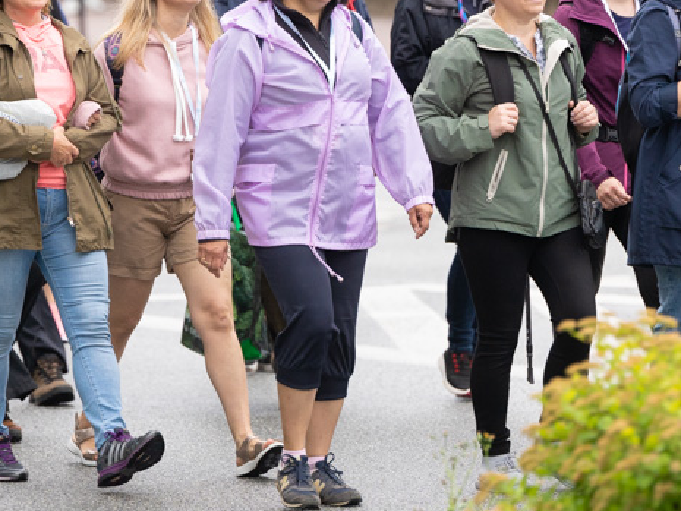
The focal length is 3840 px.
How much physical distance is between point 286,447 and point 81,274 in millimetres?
975

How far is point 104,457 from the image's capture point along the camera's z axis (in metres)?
13.1

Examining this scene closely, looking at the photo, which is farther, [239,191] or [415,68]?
[415,68]

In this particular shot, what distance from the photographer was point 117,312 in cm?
1461

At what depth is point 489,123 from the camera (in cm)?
1278

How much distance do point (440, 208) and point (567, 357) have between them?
126 inches

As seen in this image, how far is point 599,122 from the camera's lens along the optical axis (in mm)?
14344

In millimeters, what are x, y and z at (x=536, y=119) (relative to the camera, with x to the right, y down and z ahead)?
(667, -463, 13060)

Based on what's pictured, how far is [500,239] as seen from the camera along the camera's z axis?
42.6ft

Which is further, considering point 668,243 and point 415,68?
point 415,68

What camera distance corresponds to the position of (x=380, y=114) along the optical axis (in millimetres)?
13148

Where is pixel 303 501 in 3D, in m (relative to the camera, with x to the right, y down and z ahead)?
(-0.12, 0.81, 12.72)

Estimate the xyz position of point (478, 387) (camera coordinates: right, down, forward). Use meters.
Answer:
(0.48, 0.46, 13.27)

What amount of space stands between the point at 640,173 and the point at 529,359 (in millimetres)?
1115

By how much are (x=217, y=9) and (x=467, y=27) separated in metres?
3.40

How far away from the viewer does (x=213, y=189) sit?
12.5 meters

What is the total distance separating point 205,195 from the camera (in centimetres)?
1252

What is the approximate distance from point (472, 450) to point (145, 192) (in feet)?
5.24

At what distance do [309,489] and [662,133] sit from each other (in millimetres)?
1691

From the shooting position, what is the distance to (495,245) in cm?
1299

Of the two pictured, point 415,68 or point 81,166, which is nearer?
point 81,166
